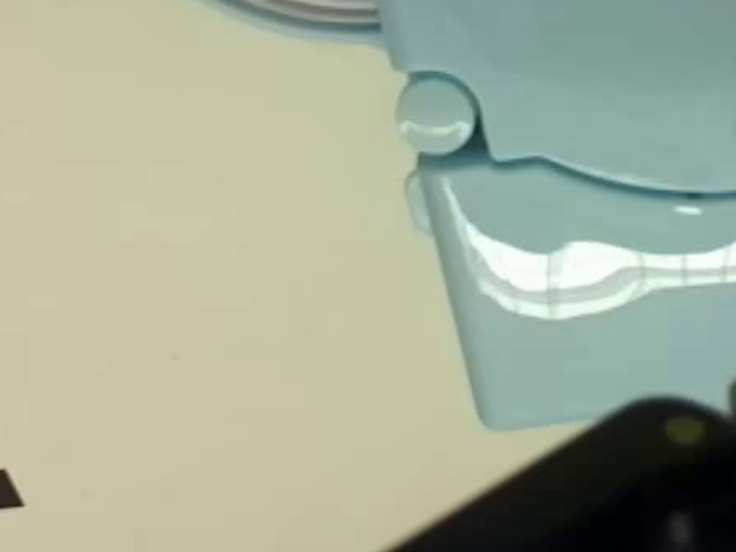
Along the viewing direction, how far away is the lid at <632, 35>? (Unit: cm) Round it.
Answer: Maybe 21 centimeters.
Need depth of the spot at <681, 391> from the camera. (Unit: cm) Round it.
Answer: I'd say 24 centimeters.
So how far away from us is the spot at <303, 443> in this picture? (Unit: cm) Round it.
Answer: The depth is 53 centimeters.
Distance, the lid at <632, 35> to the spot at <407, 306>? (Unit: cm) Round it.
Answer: Estimated: 29 centimeters.
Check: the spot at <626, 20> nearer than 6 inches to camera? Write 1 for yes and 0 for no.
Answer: 0
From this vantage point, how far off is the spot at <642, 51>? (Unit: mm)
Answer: Close to 210 millimeters.
